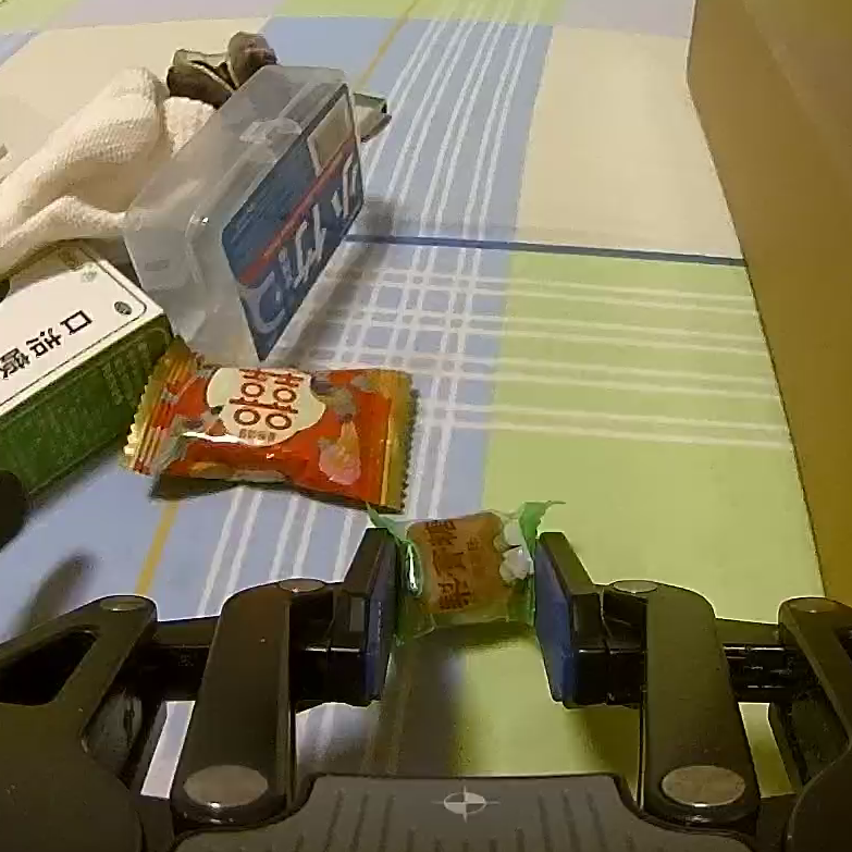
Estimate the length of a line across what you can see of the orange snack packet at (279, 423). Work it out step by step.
True size ≈ 6.9 cm
Edge pixels: (140, 404), (408, 442)
Apparent size = sqrt((408 - 140)^2 + (442 - 404)^2) = 271 px
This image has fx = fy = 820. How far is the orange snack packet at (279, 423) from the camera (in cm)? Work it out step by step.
Depth = focal length * true size / apparent size = 820 * 6.9 / 271 = 20.9 cm
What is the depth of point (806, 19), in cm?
17.9
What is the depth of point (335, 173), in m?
0.23
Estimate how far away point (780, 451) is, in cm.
20.3
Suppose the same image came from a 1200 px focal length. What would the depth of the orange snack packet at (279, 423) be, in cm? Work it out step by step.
Depth = focal length * true size / apparent size = 1200 * 6.9 / 271 = 30.6 cm
